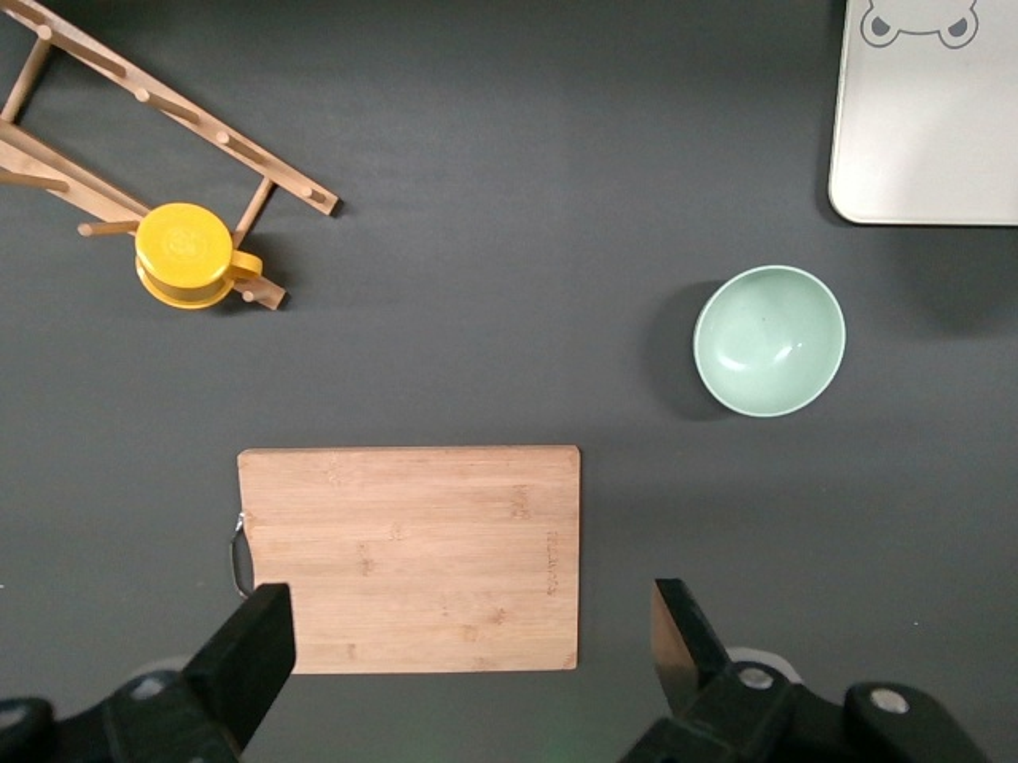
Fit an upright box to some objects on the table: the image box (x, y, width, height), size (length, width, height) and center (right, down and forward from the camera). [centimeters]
1. mint green bowl: [694, 265, 152, 151]; [12.8, 12.7, 4.8]; [23.5, -3.7, 56.9] cm

